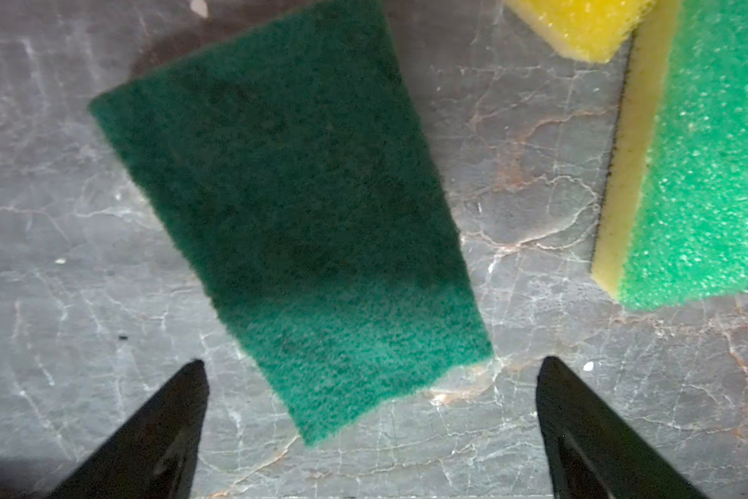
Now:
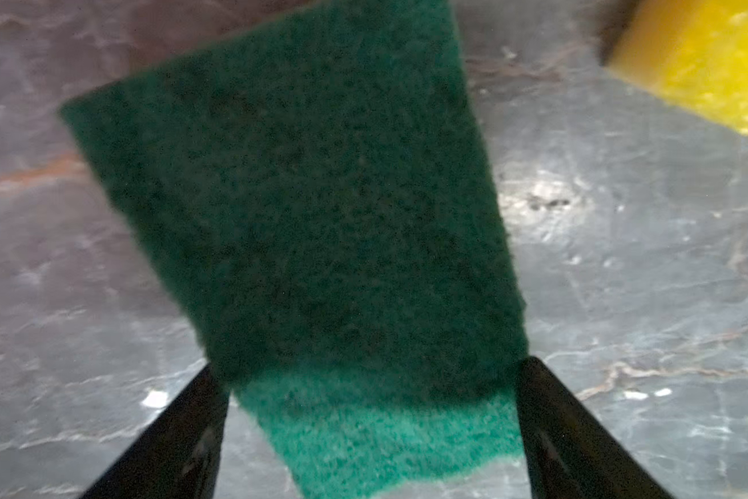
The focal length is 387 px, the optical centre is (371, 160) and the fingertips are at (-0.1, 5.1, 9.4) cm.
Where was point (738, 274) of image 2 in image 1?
[477, 134]
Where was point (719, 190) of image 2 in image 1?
[464, 46]
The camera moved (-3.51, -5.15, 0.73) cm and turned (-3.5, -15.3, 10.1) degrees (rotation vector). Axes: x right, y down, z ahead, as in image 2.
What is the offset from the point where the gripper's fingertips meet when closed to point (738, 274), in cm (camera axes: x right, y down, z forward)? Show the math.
In image 1: (477, 134)
Lens distortion: small
Without the rotation = (477, 134) rotated by (3.5, 15.3, -10.1) degrees = (591, 75)
Shift in y = 75 - 274 = -199 px
Pixels from centre = 75 - 160 = -85 px
Depth = (focal length · move down - pixels from centre · move ahead) / shift = (387 · (-5.15) - (-85) · 0.73) / (-199) = (-1993.05 - (-62.05)) / (-199) = -1931 / (-199) = 9.7 cm
Right of the camera ≈ 9.3 cm
Down from the camera ≈ 2.7 cm
Offset = (right, down, depth) - fingertips = (9.3, 2.7, 9.7) - (-0.1, 5.1, 9.4) = (9.4, -2.4, 0.3) cm
If I closed now, would that point be between the fingertips? no
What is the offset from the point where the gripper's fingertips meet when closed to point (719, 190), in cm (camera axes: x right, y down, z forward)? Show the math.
In image 1: (464, 46)
Lens distortion: small
Without the rotation = (464, 46) rotated by (3.5, 15.3, -10.1) degrees = (559, -20)
Shift in y = -20 - 190 = -210 px
Pixels from centre = -20 - 160 = -180 px
Depth = (focal length · move down - pixels from centre · move ahead) / shift = (387 · (-5.15) - (-180) · 0.73) / (-210) = (-1993.05 - (-131.4)) / (-210) = -1861.65 / (-210) = 8.9 cm
Right of the camera = (x - centre x) · depth / focal length = (719 - 371) · 8.9 / 387 = 8.0 cm
Down from the camera = (y - centre y) · depth / focal length = (190 - 160) · 8.9 / 387 = 0.7 cm
Offset = (right, down, depth) - fingertips = (8.0, 0.7, 8.9) - (-0.1, 5.1, 9.4) = (8.1, -4.4, -0.5) cm
If I closed now, would that point be between the fingertips? no
